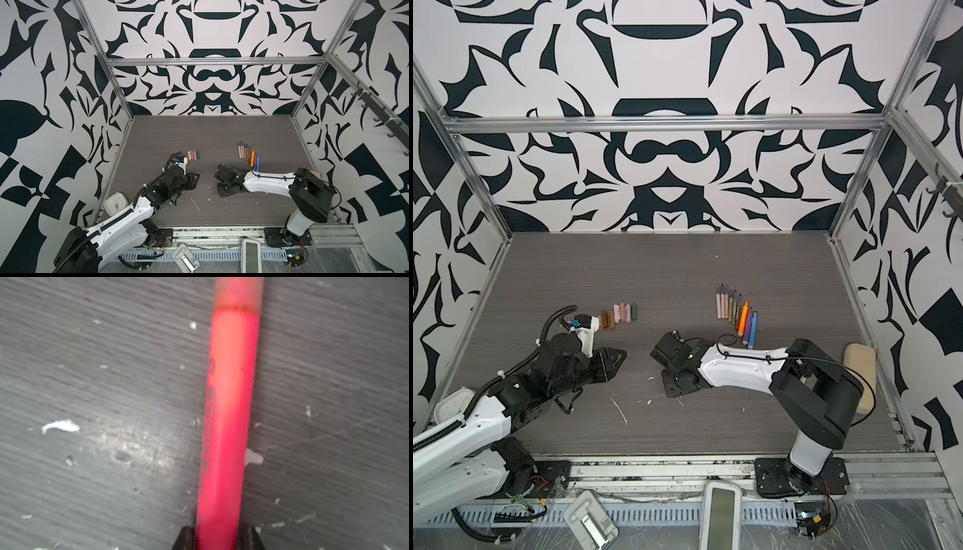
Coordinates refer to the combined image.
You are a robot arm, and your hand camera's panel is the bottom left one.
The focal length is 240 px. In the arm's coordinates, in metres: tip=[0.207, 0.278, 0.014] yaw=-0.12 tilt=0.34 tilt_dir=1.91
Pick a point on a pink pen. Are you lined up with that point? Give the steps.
Pink pen: at (230, 424)
Going straight down, the gripper lands at: (218, 538)
Offset right in the picture ≈ 0.006 m
Offset up in the picture ≈ 0.044 m
Picture right, in the arm's axes = (cos(yaw), sin(yaw)) = (cos(-0.12), sin(-0.12)) = (0.993, -0.120)
Picture up, in the arm's axes = (-sin(yaw), cos(yaw)) = (0.120, 0.993)
Move = offset right · picture right + offset up · picture up = 0.006 · (0.993, -0.120) + 0.044 · (0.120, 0.993) = (0.011, 0.043) m
New position = tip + move = (0.207, 0.278) + (0.011, 0.043) = (0.218, 0.321) m
Distance to move = √(0.011² + 0.043²) = 0.044 m
Lined up (within 0.02 m)? 0.044 ≥ 0.02, so no
